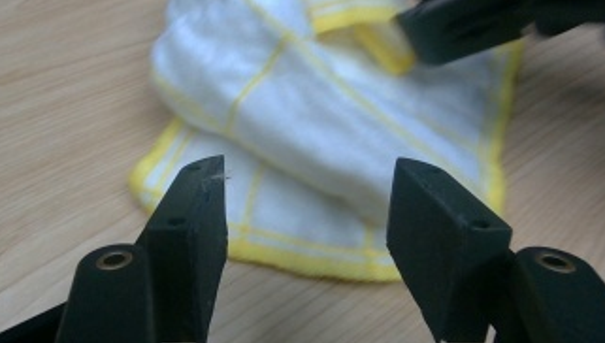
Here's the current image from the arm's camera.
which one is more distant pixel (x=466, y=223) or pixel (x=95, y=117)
pixel (x=95, y=117)
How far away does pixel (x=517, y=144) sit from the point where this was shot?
18.8 centimeters
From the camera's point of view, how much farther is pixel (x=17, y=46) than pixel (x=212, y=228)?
11.5 centimeters
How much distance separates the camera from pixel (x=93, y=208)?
15.2 centimeters
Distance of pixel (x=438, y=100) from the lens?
18.4 centimeters
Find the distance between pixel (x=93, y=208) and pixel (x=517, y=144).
18.1 centimeters
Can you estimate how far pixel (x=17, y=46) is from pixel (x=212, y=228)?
18.9 centimeters
